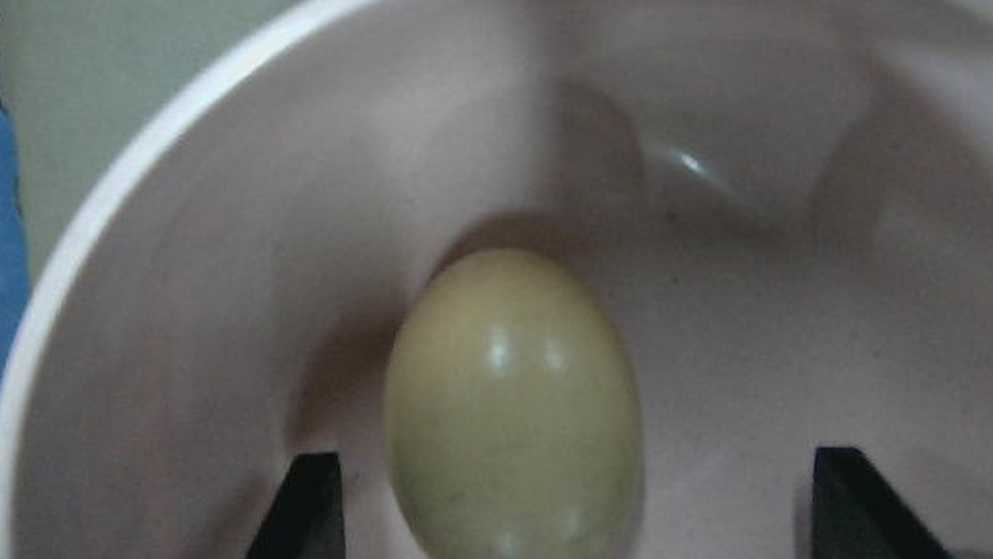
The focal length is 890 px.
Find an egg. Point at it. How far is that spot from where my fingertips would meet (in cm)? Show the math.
Where the fingertips would meet: at (571, 486), depth ≈ 16.0 cm
Egg: at (511, 423), depth ≈ 13.2 cm
Ahead = object depth - fingertip depth = 13.2 - 16.0 = -2.8 cm
Right of the fingertips ≈ -1.1 cm
Down from the fingertips ≈ -1.9 cm
Straight-line distance = √(ahead² + right² + down²) = √((-2.8)² + (-1.1)² + (-1.9)²) = 3.6 cm
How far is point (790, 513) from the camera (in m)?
0.162
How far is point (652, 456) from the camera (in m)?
0.167
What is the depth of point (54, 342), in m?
0.112
